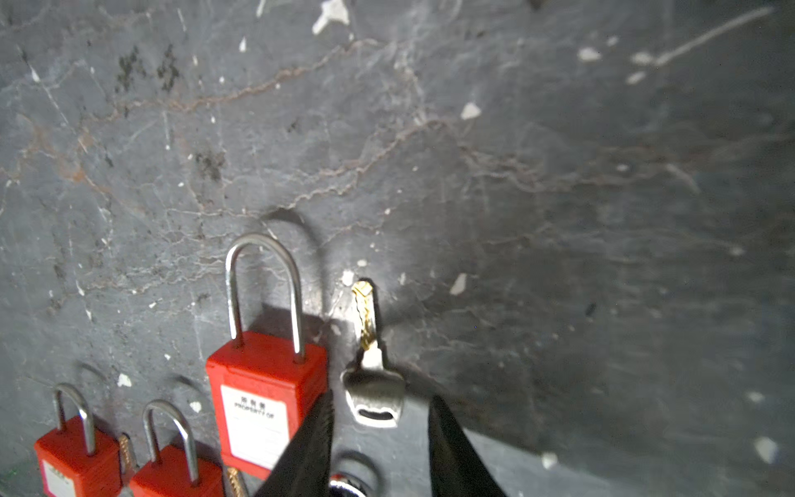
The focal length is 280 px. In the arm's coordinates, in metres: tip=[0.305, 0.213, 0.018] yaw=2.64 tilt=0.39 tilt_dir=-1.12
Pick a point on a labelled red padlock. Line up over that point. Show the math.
Labelled red padlock: pixel (167, 477)
Spot straight below the gripper: (384, 390)
Error right in the image ≈ -0.111 m
Error up in the image ≈ -0.066 m
Image right, in the arm's axes = (cos(yaw), sin(yaw)) = (cos(2.64), sin(2.64)) = (-0.877, 0.481)
Image up, in the arm's axes = (-sin(yaw), cos(yaw)) = (-0.481, -0.877)
Move = error right × image right + error up × image up = -0.111 × (-0.877, 0.481) + (-0.066) × (-0.481, -0.877) = (0.129, 0.004) m
Goal = tip + move = (0.305, 0.213) + (0.129, 0.004) = (0.434, 0.217) m
Distance to move = √(0.129² + 0.004²) = 0.129 m
Already lined up (within 0.02 m)? 0.129 ≥ 0.02, so no
